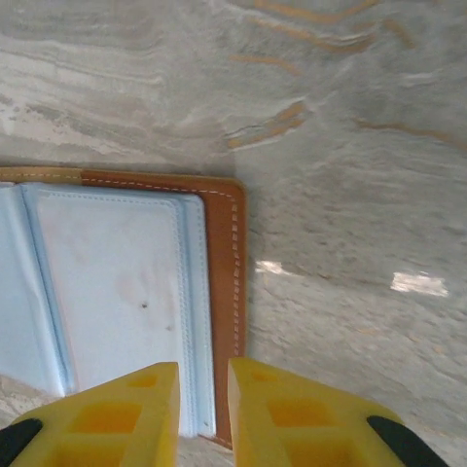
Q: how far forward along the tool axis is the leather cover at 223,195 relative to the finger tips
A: 3.1 centimetres
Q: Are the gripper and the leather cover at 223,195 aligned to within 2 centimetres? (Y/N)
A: N
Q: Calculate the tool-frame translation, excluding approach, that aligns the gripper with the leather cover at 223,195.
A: 0.6 centimetres right, 3.6 centimetres up
